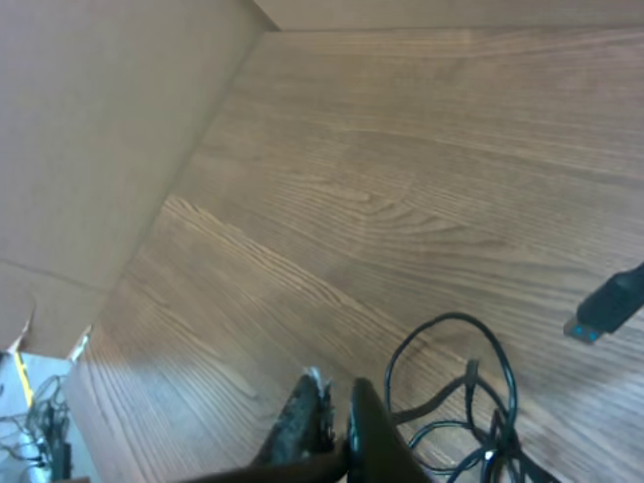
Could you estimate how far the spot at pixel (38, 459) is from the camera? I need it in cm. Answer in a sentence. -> The z-distance from the camera to the spot at pixel (38, 459) is 246.2 centimetres.
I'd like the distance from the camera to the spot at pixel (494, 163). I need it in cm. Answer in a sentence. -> The spot at pixel (494, 163) lies at roughly 46.0 centimetres from the camera.
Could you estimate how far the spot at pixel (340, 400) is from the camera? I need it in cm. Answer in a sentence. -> The distance between the lens and the spot at pixel (340, 400) is 46.8 centimetres.
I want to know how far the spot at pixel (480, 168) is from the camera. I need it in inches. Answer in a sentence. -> Looking through the camera, the spot at pixel (480, 168) is about 18.4 inches away.
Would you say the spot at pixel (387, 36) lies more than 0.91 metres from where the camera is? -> No
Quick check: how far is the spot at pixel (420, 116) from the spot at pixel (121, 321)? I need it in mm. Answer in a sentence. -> The 3D distance between the spot at pixel (420, 116) and the spot at pixel (121, 321) comes to 630 millimetres.
